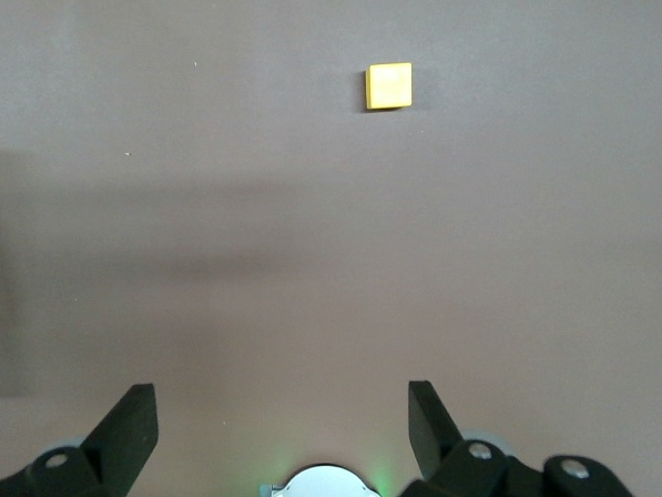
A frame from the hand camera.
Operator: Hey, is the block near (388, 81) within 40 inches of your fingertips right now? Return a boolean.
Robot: true
